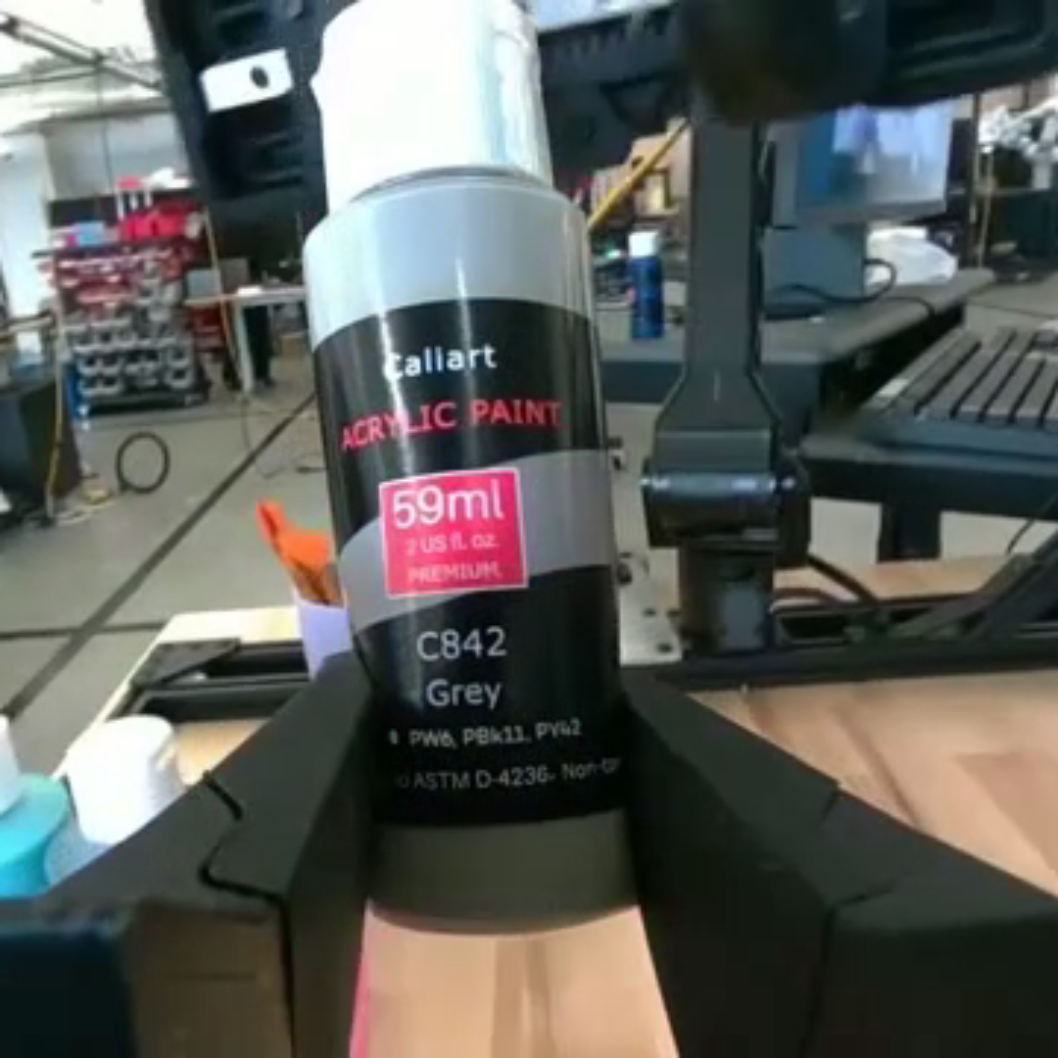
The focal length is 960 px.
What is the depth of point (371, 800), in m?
0.094
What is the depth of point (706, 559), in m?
0.555
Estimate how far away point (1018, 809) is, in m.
0.432
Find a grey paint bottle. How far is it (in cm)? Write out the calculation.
Position in the image: (445, 251)
Edge pixels: (330, 477), (604, 448)
Apparent size = sqrt((604 - 330)^2 + (477 - 448)^2) = 276 px
True size ≈ 2.9 cm
Distance from the camera = focal length * true size / apparent size = 960 * 2.9 / 276 = 10.1 cm
